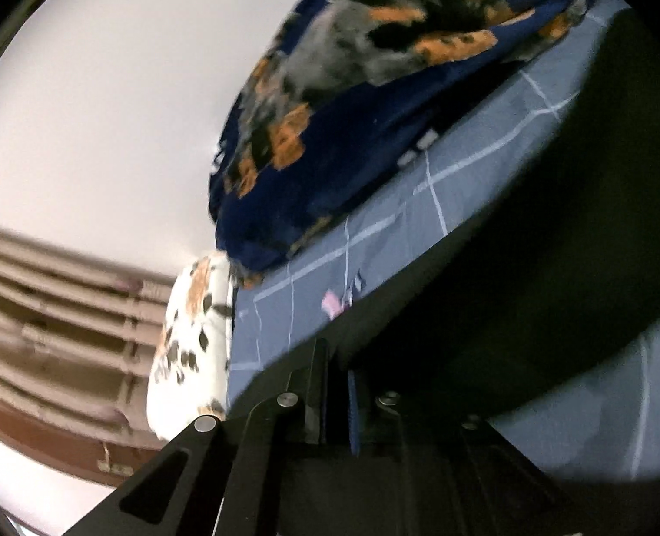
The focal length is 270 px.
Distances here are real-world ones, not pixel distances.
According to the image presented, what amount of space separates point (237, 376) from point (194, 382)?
202mm

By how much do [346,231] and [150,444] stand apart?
1141 mm

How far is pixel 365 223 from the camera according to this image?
26.7 cm

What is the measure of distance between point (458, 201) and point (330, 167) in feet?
0.382

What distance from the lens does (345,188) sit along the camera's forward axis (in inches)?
9.77

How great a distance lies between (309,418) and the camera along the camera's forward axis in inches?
2.82

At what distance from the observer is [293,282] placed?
0.369 m

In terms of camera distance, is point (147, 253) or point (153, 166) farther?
point (147, 253)

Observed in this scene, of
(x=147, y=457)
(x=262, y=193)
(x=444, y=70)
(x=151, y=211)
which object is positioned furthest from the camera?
(x=147, y=457)

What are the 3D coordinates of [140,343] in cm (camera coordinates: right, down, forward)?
(-74.2, 28.6, 81.9)

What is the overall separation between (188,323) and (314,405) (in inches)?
27.81

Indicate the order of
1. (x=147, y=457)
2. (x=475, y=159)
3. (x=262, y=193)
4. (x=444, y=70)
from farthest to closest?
1. (x=147, y=457)
2. (x=262, y=193)
3. (x=475, y=159)
4. (x=444, y=70)

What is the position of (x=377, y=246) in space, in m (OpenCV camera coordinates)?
(0.043, -0.019, 0.243)

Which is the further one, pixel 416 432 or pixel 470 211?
pixel 470 211

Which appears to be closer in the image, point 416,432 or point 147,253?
point 416,432

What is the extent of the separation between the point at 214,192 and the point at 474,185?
0.457 metres

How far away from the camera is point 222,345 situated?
59.0 centimetres

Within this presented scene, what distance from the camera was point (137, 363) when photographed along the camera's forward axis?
2.569ft

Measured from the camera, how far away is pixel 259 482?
4.4cm

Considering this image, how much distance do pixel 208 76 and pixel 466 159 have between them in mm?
377

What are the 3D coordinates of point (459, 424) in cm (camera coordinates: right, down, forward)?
(3.8, 4.6, 6.3)

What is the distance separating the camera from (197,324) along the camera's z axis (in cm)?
62.6

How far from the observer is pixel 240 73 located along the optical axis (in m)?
0.302
